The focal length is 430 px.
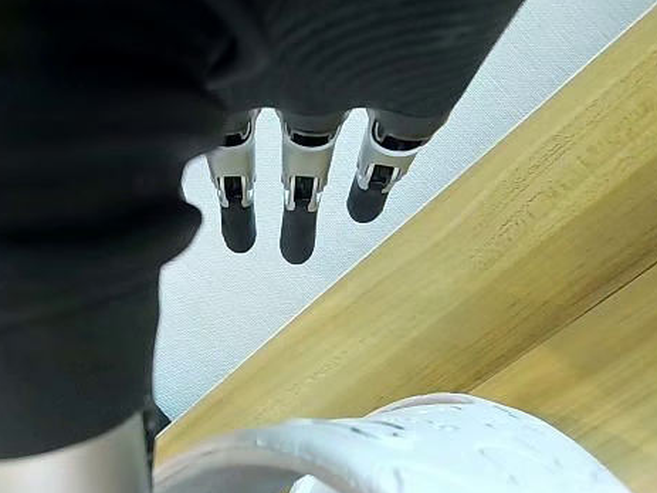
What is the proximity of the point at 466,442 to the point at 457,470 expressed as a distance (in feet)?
0.060

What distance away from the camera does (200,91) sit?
0.170 ft

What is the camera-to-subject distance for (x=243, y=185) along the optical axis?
0.149 meters

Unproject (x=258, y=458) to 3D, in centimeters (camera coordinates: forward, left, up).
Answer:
(8.9, 1.5, -4.5)

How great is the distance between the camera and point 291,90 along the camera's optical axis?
0.236 ft

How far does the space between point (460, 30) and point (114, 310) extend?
0.064m

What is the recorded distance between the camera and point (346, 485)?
8.0 cm

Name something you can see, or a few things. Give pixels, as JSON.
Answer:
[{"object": "pale wall", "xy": [534, 20]}, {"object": "shelf board", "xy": [564, 232]}]

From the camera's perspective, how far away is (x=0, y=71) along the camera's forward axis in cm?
3.4

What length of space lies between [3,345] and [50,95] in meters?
0.029

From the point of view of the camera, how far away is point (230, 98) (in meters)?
0.068

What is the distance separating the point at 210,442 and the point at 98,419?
44mm

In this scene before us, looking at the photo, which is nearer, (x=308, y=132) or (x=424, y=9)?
(x=424, y=9)

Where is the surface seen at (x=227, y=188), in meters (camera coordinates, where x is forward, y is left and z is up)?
(0.146, 0.035, 0.020)

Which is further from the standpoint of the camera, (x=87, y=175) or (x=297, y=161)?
(x=297, y=161)

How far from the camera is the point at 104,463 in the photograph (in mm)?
56

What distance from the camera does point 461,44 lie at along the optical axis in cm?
7.2
